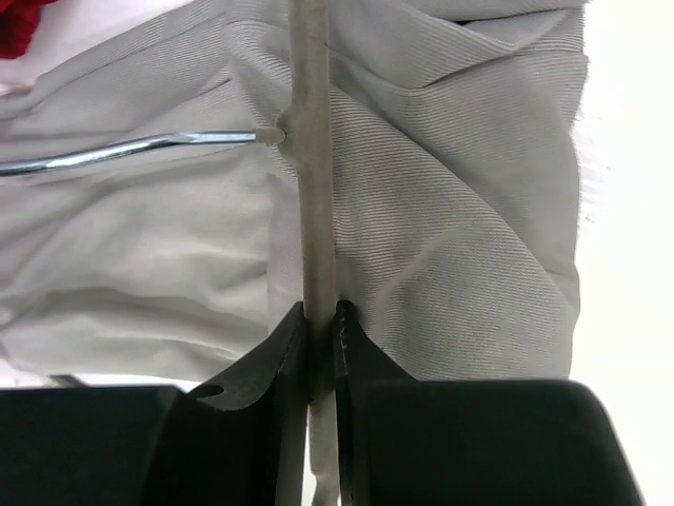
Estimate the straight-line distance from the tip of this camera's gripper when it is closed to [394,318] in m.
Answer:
0.03

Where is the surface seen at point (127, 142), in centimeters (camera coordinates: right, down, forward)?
(-10.8, -5.8, 21.1)

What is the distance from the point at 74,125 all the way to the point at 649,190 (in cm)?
27.4

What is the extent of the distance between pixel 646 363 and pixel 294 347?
0.491ft

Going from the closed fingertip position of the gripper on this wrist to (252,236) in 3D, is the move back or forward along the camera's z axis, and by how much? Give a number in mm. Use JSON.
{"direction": "forward", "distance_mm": 57}

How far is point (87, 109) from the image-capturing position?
220mm

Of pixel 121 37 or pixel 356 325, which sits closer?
pixel 356 325

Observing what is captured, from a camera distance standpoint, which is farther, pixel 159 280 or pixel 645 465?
pixel 159 280

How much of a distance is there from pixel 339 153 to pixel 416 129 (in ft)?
0.09

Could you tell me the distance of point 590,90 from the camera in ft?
0.47

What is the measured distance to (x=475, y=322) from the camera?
0.15 metres

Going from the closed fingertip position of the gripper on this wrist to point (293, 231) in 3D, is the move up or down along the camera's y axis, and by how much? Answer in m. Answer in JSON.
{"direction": "up", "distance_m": 0.029}

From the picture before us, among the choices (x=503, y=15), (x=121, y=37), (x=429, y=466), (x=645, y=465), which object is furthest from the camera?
(x=121, y=37)

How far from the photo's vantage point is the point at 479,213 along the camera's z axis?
141mm

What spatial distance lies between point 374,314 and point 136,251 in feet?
0.49

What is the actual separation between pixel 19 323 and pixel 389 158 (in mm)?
276

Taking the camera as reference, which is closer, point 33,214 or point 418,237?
point 418,237

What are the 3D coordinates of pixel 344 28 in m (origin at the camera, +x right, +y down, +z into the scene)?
(0.002, -0.081, 0.147)

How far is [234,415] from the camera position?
0.04 metres

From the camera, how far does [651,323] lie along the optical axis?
159 mm

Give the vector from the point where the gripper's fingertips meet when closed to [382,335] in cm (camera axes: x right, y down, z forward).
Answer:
(2.2, 1.1, 0.9)

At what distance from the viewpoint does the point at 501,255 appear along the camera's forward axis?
0.14 meters

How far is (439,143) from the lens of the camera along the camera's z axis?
0.14m

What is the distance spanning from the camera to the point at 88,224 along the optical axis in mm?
238

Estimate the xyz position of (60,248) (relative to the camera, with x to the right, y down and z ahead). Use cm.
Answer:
(-16.8, -0.5, 24.8)

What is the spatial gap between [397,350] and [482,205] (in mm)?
62

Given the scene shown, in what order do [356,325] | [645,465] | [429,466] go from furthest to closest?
1. [645,465]
2. [356,325]
3. [429,466]
